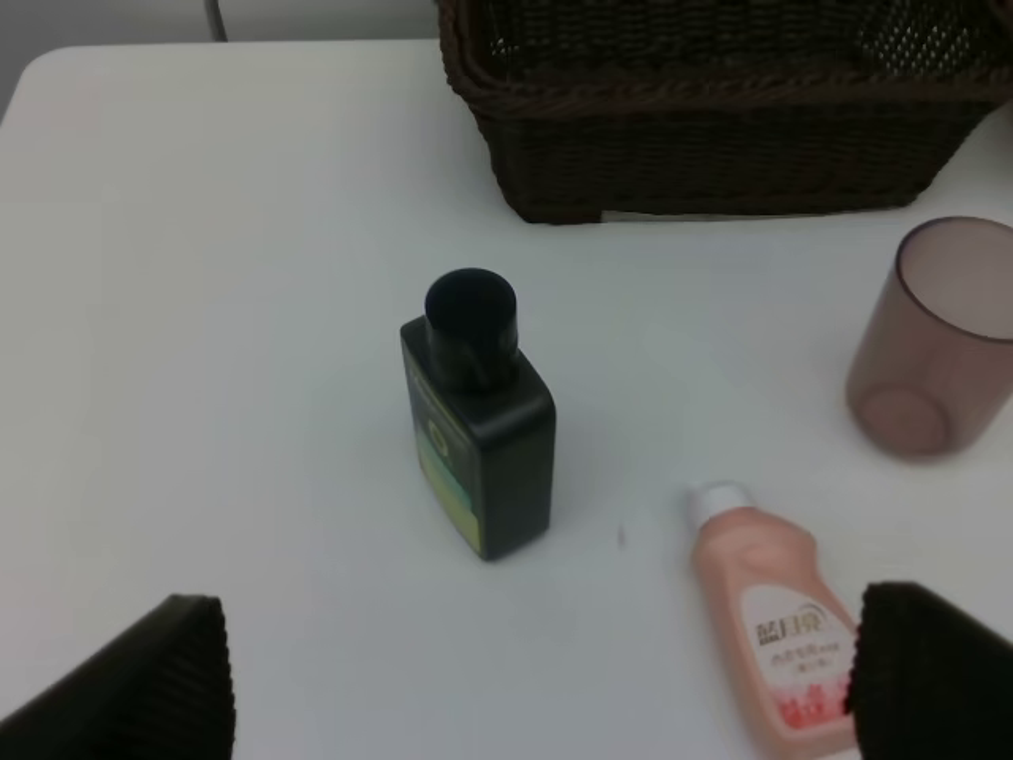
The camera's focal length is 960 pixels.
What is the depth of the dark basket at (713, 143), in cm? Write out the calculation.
Physical span ≈ 26.1 cm
Edge pixels: (470, 112), (993, 112)
Apparent span = 993 − 470 = 523 px
Depth = focal length × physical span / apparent span = 960 × 26.1 / 523 = 47.9 cm
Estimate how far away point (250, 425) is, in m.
0.475
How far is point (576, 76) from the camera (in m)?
0.629
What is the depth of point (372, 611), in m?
0.418
